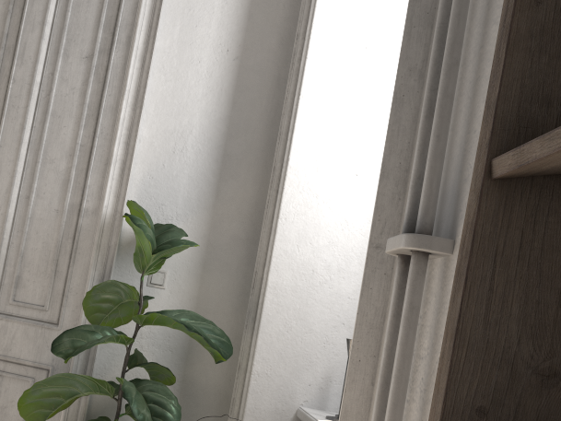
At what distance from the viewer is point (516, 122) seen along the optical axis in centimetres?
64

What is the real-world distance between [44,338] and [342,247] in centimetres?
133

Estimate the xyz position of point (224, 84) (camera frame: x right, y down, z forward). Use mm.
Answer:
(-247, -549, 3604)

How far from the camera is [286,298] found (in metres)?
3.16

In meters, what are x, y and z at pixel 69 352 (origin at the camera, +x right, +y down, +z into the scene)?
(-0.75, 0.51, 2.87)

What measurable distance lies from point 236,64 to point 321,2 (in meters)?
0.50

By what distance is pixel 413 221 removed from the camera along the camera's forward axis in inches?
43.4

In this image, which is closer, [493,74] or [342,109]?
[493,74]

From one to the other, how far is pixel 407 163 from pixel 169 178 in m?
2.32

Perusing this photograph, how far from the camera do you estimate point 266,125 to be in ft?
11.8

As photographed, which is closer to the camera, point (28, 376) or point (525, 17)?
point (525, 17)

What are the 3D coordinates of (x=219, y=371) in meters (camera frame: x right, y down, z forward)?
(-0.26, 0.69, 3.45)

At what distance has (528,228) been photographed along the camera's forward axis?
64cm

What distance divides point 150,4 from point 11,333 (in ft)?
5.10

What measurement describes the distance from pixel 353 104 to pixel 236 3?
78cm

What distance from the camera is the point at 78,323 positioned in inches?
134

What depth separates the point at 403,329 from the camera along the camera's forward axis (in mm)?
1019

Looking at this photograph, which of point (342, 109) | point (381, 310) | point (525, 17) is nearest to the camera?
point (525, 17)

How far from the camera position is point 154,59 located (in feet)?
11.7

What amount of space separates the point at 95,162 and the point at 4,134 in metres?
0.49

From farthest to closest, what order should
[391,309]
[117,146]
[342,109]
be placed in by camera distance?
1. [117,146]
2. [342,109]
3. [391,309]

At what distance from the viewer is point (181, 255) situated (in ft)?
11.4
